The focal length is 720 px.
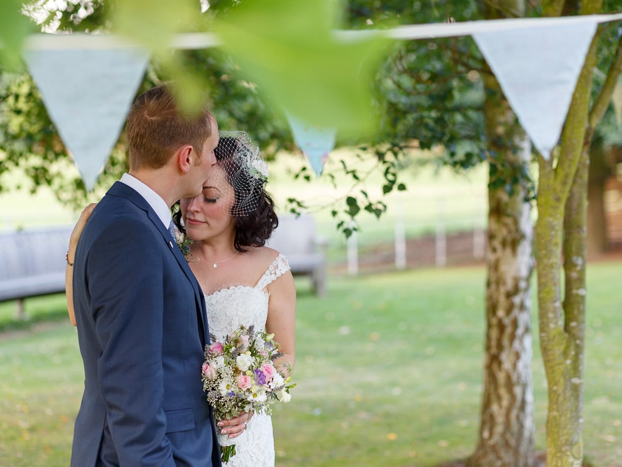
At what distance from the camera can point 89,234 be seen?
1772 mm

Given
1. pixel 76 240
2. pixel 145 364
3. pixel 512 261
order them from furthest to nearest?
pixel 512 261, pixel 76 240, pixel 145 364

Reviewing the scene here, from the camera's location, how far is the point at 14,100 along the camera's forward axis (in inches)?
201

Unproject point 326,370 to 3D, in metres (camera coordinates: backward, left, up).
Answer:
(-8.24, -0.18, -1.58)

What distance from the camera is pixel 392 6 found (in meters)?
5.06

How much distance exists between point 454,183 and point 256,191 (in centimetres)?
2819

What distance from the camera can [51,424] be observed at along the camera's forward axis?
20.1 feet

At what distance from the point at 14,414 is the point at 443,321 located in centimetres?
637

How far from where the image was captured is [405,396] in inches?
282

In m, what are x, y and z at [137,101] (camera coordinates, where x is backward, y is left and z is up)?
(-1.86, 0.45, 0.34)

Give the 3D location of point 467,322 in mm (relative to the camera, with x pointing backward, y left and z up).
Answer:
(-10604, -2328, -1317)

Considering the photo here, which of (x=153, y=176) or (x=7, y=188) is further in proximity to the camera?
(x=7, y=188)

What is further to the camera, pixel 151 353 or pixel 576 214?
pixel 576 214

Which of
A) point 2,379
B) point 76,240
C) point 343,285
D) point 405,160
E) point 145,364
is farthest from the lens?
point 343,285

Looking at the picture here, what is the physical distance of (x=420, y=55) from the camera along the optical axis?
5192 mm

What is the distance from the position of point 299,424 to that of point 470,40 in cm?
349

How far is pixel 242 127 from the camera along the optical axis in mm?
5579

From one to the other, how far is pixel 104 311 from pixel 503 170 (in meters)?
2.85

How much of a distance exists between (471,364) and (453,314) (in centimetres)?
285

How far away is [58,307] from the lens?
12.8 meters

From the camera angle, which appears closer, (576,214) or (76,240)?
(76,240)

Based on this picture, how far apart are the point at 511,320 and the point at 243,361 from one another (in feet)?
9.30

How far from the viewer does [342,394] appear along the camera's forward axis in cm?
727
